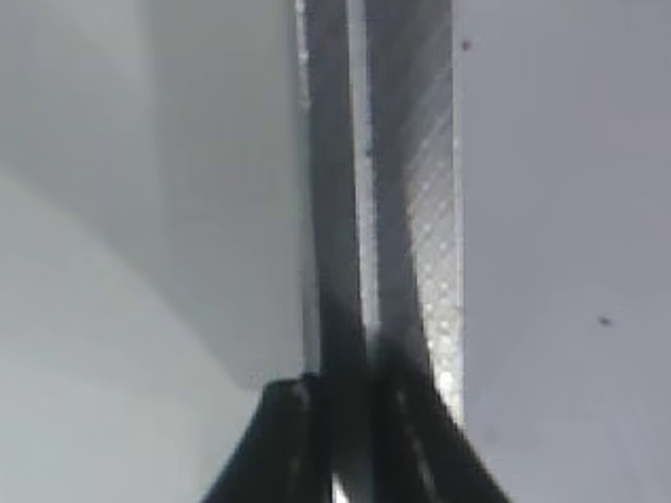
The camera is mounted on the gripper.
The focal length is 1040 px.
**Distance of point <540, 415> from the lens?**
Approximately 0.150 meters

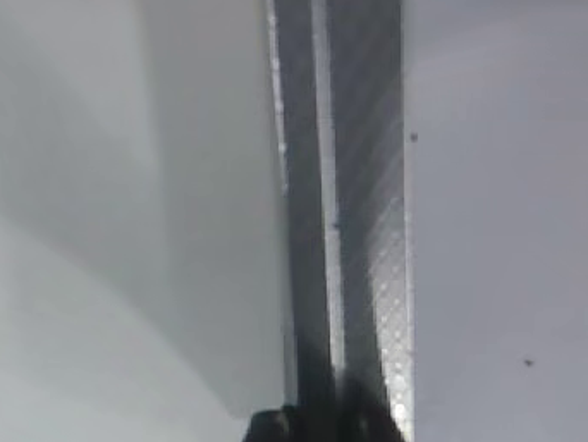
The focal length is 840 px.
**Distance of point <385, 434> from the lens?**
Approximately 0.106 meters

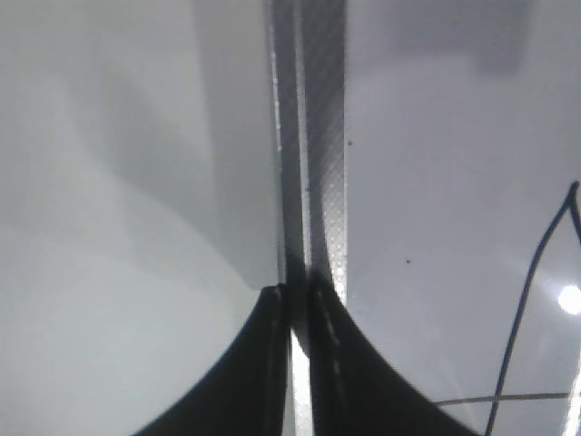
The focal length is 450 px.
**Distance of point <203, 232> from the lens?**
Approximately 0.140 meters

